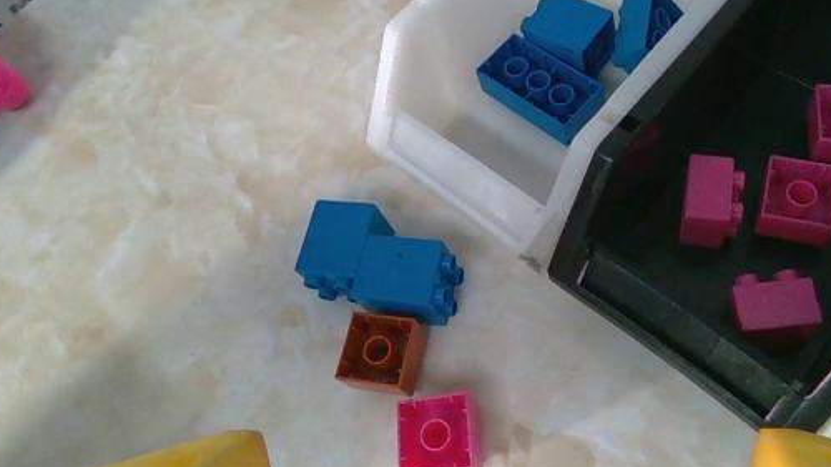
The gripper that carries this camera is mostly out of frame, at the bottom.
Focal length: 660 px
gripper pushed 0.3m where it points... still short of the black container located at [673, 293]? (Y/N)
N

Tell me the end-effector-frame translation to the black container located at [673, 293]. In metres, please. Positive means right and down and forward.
0.066, 0.067, 0.151

